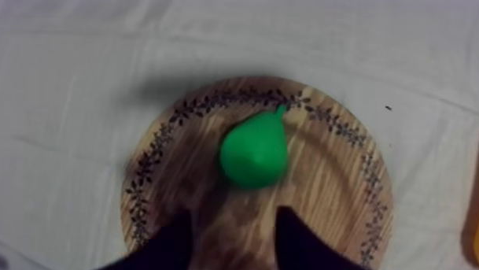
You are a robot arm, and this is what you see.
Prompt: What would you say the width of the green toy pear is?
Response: 0.067 metres

